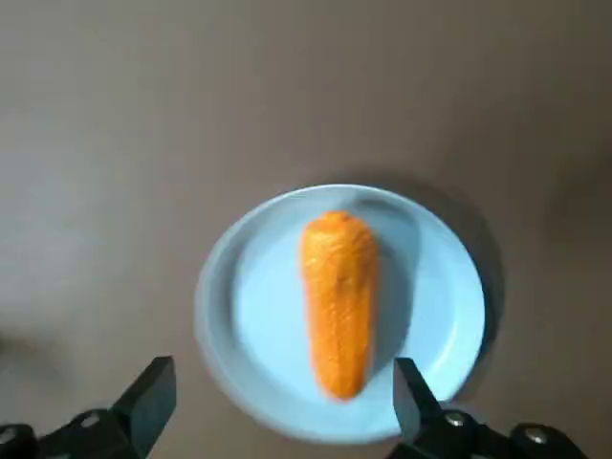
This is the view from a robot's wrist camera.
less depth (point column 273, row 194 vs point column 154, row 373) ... point column 154, row 373
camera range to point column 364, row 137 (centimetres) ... 23.6
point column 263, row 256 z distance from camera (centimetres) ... 26.0
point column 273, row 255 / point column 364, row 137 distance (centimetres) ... 10.1
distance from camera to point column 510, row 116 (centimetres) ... 22.5
